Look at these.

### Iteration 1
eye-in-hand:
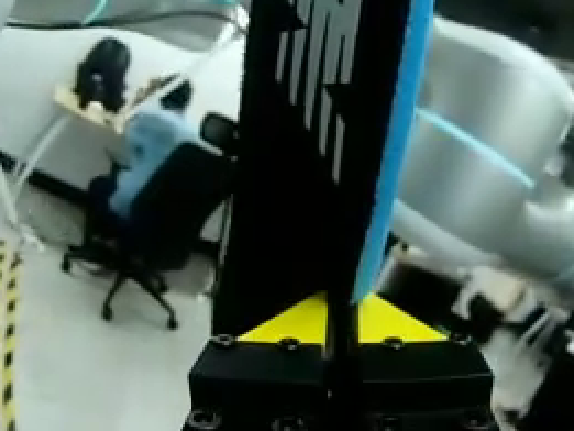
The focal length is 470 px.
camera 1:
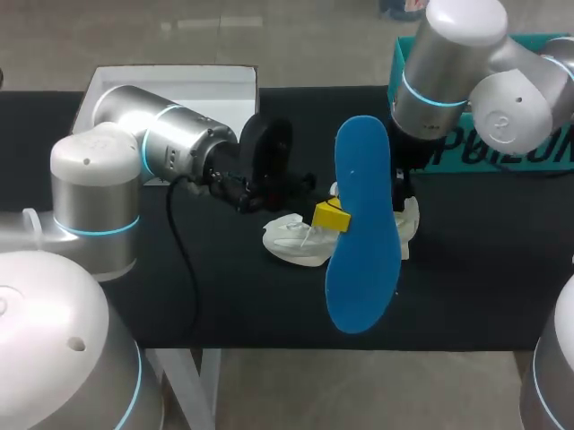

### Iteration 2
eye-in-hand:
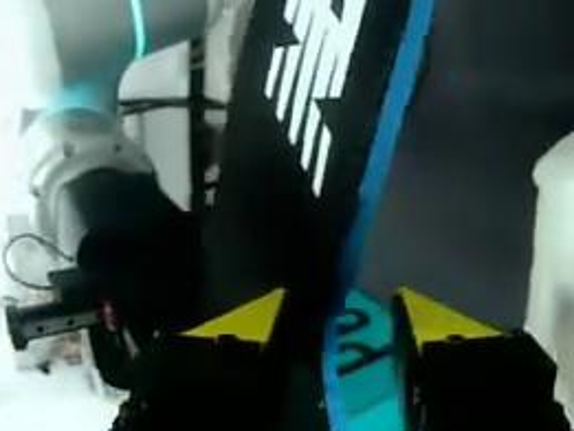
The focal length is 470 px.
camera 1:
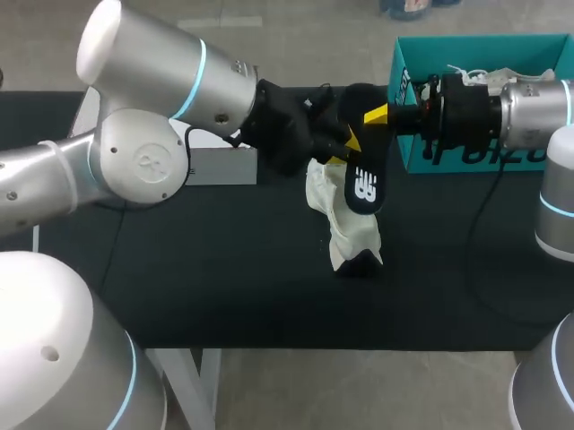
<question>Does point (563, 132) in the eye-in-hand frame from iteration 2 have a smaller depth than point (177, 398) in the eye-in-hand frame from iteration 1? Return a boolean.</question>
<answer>True</answer>
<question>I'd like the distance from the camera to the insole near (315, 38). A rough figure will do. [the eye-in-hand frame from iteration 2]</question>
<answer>0.1 m.</answer>
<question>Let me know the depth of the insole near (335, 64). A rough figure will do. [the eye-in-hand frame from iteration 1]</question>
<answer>0.1 m.</answer>
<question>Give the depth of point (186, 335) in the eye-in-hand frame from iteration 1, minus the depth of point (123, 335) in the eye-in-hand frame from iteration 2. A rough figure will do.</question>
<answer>2.1 m.</answer>
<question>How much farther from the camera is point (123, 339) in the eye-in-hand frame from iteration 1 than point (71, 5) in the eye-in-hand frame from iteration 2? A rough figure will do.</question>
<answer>1.7 m.</answer>
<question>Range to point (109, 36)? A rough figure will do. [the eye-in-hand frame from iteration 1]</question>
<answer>2.7 m.</answer>
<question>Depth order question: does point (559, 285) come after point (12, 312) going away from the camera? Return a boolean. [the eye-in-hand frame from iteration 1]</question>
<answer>False</answer>
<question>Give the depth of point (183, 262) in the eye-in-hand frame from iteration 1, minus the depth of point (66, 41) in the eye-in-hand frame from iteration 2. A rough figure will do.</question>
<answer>2.0 m.</answer>
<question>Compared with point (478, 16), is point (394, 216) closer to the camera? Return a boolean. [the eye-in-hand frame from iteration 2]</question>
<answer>False</answer>
